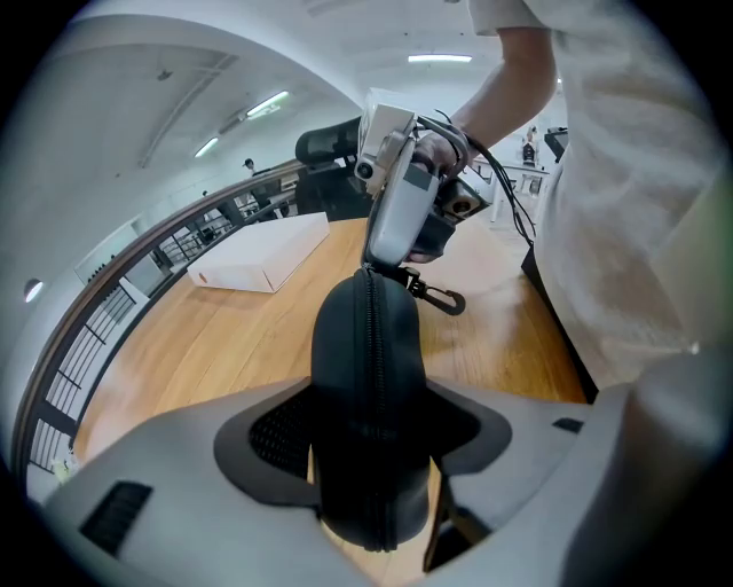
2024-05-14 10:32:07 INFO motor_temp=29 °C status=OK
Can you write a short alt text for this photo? A fisheye view of a gripper holding a dark object over a wooden table, with a person in a light shirt standing beside it.
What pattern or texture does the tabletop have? Light brown wood grain
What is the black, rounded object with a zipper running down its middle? It is a black zippered case.
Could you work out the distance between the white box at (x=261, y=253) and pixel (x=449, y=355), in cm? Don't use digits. Thirty-one centimetres
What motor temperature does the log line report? The log line reports a motor temperature of 29 °C.
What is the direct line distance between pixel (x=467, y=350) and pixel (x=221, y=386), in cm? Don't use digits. Twenty-eight centimetres
